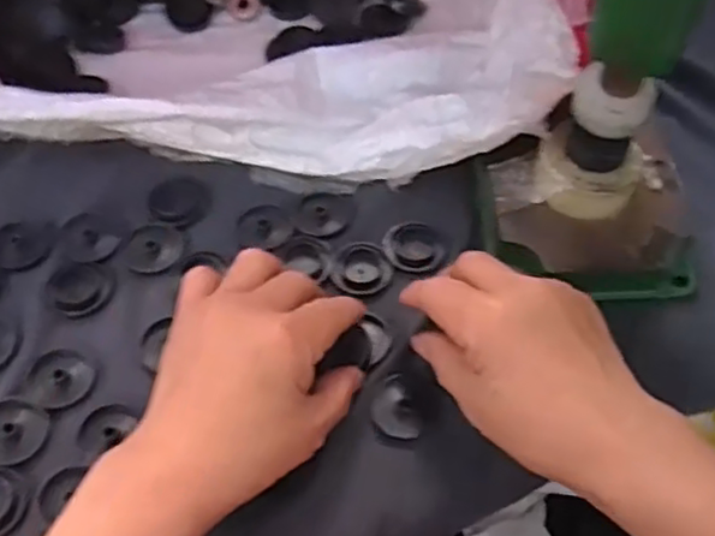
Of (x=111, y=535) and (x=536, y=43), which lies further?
(x=536, y=43)

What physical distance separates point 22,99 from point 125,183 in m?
0.07

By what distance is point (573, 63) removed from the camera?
1.348 feet

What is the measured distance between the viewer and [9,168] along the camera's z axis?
48.9 centimetres

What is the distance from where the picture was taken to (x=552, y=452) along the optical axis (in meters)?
0.32

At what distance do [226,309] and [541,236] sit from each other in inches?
7.01

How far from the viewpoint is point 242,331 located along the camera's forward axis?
34.8 cm

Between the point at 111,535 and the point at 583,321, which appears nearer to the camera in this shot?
the point at 111,535

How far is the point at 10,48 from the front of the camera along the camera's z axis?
53.6 centimetres

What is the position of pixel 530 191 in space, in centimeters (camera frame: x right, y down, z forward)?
(9.6, -4.2, 43.1)

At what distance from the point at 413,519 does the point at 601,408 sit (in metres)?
0.12

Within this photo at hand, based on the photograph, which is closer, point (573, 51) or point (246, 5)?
point (573, 51)

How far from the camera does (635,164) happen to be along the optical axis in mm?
427

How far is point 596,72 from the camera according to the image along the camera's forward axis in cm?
39.5

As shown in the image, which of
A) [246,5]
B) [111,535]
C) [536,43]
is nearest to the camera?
[111,535]

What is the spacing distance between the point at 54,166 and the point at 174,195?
0.08m

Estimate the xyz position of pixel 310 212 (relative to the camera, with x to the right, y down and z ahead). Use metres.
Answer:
(-0.028, -0.033, 0.474)

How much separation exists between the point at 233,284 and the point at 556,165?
0.19m

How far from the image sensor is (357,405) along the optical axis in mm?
400

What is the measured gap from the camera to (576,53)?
40.7 centimetres

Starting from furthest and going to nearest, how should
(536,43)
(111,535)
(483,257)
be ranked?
(536,43)
(483,257)
(111,535)

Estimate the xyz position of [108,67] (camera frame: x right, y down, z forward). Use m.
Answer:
(-0.165, -0.133, 0.533)

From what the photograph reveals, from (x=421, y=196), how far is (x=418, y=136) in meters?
0.04
